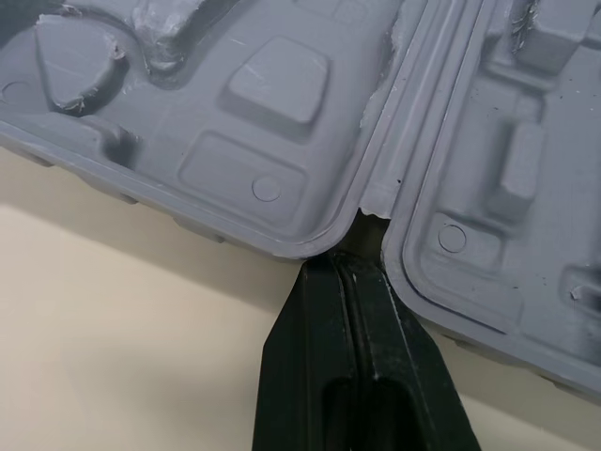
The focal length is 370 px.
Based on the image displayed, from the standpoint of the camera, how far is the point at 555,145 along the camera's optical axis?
11.2 centimetres

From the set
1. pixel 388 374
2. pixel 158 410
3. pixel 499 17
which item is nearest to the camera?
pixel 388 374

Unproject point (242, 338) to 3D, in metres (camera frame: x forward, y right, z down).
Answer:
(0.094, -0.015, 0.028)

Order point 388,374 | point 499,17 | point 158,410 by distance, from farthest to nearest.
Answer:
point 499,17 > point 158,410 > point 388,374

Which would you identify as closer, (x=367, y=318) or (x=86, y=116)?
(x=367, y=318)

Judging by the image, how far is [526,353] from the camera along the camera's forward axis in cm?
7.5

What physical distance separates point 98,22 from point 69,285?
2.97 inches

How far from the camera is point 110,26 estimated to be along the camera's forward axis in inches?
4.17

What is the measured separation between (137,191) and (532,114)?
0.388 feet

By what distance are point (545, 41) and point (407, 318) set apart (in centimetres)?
9.8

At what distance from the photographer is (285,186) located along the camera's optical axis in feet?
0.34

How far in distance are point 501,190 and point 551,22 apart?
57mm

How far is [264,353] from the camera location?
0.218 feet

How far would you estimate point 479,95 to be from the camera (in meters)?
0.12

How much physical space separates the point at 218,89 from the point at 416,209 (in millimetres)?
67

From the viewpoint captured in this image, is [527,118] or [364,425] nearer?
[364,425]

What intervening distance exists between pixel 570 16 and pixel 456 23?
1.50 inches

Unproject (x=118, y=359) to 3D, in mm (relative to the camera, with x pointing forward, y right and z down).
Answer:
(90, -45, 33)

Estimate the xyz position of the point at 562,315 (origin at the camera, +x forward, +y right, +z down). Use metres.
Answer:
(0.097, 0.069, 0.023)

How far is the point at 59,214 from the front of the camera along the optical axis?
0.10 meters

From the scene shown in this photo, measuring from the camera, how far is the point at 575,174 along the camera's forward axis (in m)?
0.11

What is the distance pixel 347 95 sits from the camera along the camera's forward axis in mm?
112

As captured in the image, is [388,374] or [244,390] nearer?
[388,374]
